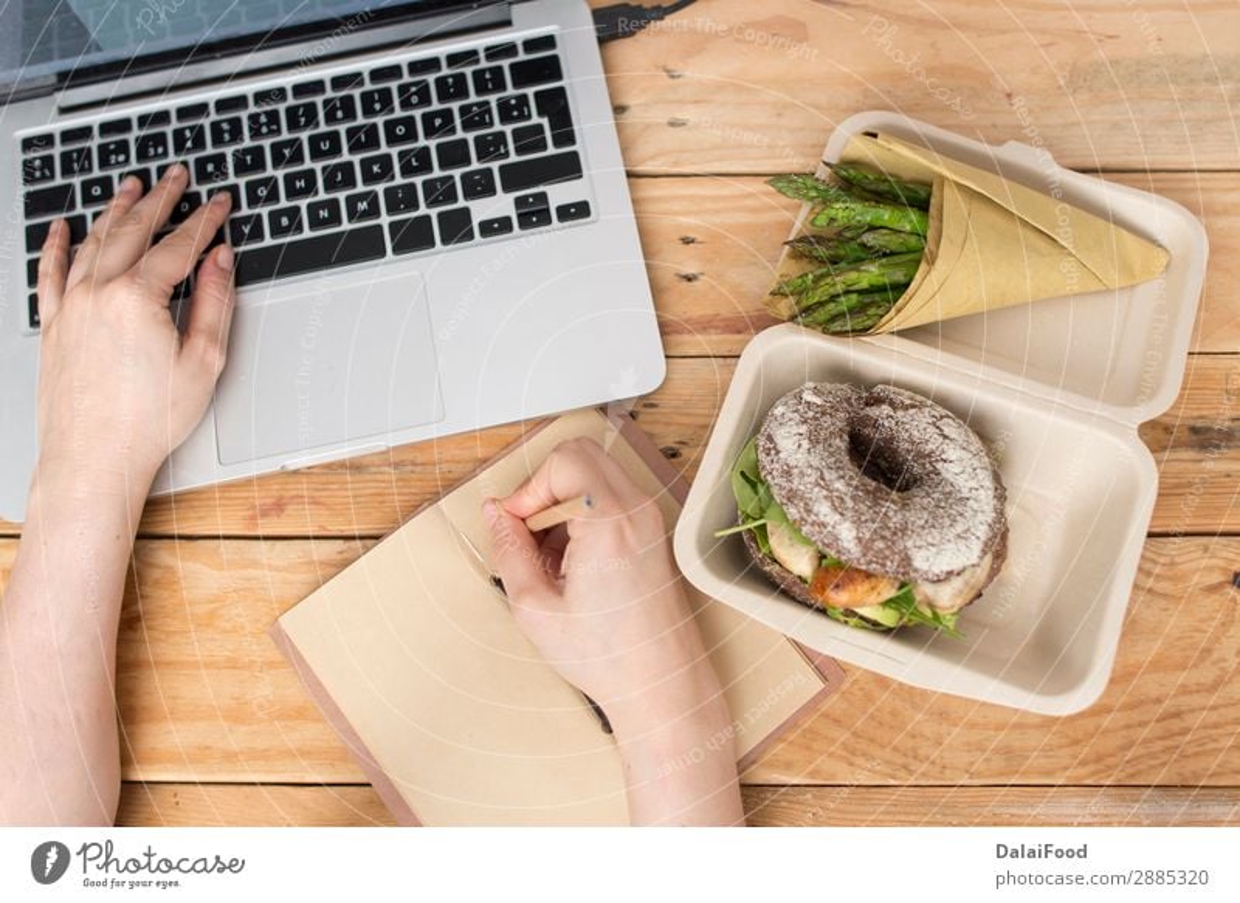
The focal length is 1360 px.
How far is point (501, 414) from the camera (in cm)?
64.9
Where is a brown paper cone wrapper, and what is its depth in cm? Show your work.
Position in the image: (991, 240)
Edges: (802, 219), (1164, 262)
Span in pixels = √((1164 − 802)² + (262 − 219)²) = 365 px
Actual span ≈ 16.4 cm
Distance = focal length × actual span / span in pixels = 1360 × 16.4 / 365 = 61.1 cm
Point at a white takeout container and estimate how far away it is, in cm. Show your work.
Position in the image: (1029, 428)
Edges: (876, 669), (1136, 191)
Span in pixels = √((1136 − 876)² + (669 − 191)²) = 544 px
Actual span ≈ 24.5 cm
Distance = focal length × actual span / span in pixels = 1360 × 24.5 / 544 = 61.2 cm
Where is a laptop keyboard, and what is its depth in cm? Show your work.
Position in the image: (338, 160)
Edges: (27, 188), (575, 141)
Span in pixels = √((575 − 27)² + (188 − 141)²) = 550 px
Actual span ≈ 26.5 cm
Distance = focal length × actual span / span in pixels = 1360 × 26.5 / 550 = 65.5 cm
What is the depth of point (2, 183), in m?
0.663
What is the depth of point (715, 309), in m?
0.665
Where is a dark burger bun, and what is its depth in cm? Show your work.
Position in the image: (812, 603)
Edges: (766, 575), (995, 575)
Span in pixels = 995 − 766 = 229 px
Actual span ≈ 10.2 cm
Distance = focal length × actual span / span in pixels = 1360 × 10.2 / 229 = 60.6 cm
